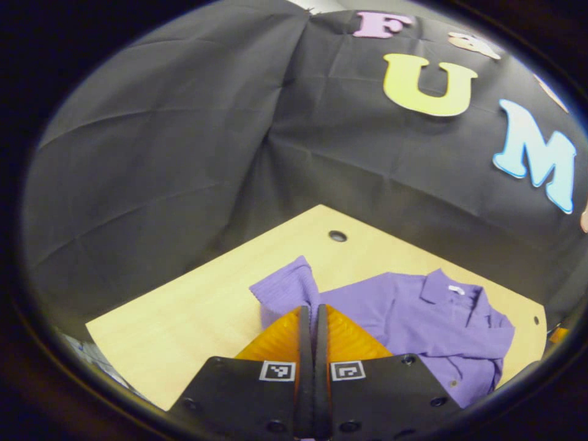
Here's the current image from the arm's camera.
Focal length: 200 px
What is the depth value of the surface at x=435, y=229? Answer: Roughly 53.2 centimeters from the viewpoint.
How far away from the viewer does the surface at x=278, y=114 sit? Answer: Estimated at 86.9 centimeters.
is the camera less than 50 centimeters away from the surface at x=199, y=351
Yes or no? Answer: yes
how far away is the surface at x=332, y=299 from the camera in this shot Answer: Approximately 32.9 centimeters.
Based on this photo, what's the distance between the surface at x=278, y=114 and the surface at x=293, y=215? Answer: I get 60.5 centimeters.
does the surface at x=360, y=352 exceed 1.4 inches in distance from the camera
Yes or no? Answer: yes
